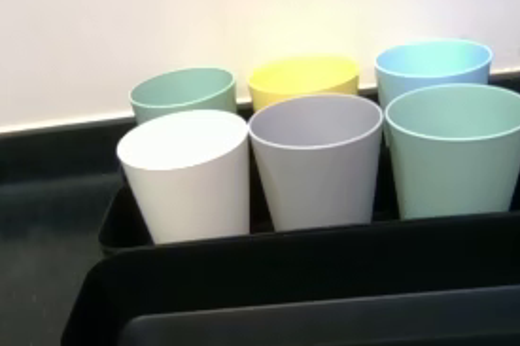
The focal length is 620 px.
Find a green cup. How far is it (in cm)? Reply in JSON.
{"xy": [456, 121], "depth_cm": 35.7}
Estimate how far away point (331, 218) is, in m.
0.346
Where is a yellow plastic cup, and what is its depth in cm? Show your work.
Position in the image: (305, 74)
Edges: (250, 88), (359, 69)
Size in the image = √((359 − 250)² + (88 − 69)²) = 111 px
Actual size ≈ 7.4 cm
Depth = focal length × actual size ÷ size in the image = 620 × 7.4 ÷ 111 = 41.3 cm
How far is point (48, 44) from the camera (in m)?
0.470
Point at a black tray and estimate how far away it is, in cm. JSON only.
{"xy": [477, 303], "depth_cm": 32.5}
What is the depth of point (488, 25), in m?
0.445
